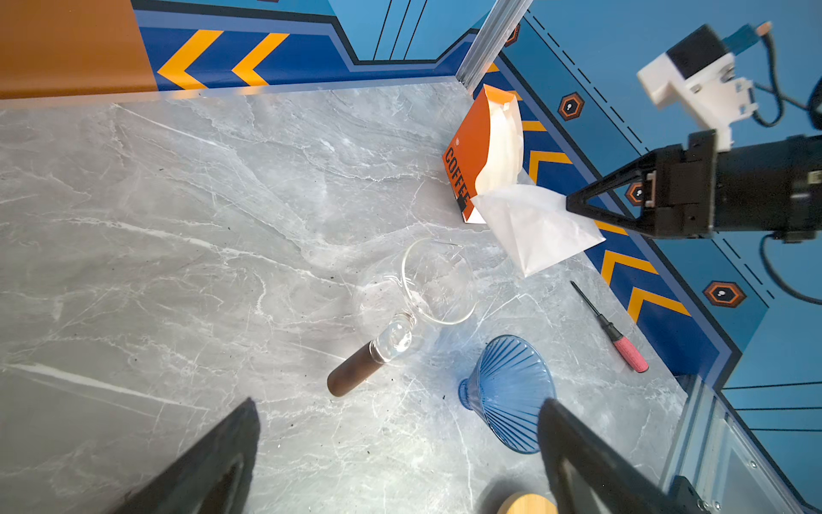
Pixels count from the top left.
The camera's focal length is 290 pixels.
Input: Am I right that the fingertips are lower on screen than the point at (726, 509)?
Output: no
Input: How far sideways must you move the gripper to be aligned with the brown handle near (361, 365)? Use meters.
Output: left: 0.029 meters
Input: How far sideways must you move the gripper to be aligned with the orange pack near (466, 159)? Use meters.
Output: right: 0.106 meters
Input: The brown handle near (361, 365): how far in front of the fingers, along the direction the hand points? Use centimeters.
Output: approx. 10.6 centimeters
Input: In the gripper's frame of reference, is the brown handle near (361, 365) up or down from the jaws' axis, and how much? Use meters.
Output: down: 0.091 meters
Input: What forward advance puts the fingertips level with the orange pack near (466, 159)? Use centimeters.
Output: approx. 38.5 centimeters
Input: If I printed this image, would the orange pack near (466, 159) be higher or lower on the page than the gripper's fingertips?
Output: higher
